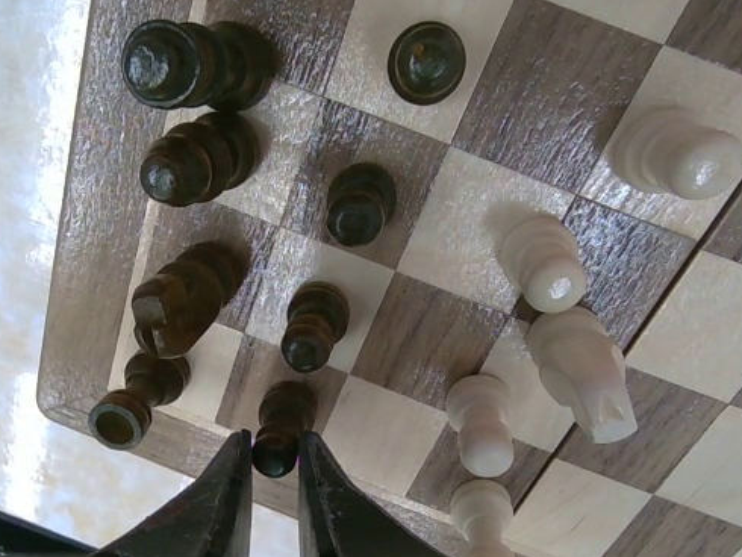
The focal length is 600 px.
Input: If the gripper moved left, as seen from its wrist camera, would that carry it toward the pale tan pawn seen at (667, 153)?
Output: no
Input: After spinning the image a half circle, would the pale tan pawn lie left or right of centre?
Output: left
